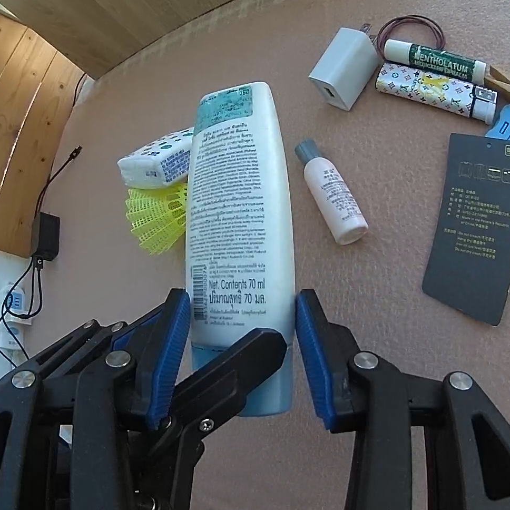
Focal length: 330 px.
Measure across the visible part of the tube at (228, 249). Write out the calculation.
Actual size: about 4.3 cm
Endpoints: (186, 251), (293, 247)
Apparent size = sqrt((293 - 186)^2 + (251 - 247)^2) = 107 px
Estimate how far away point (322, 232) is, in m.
0.200
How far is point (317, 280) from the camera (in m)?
0.193
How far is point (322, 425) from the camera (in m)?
0.161
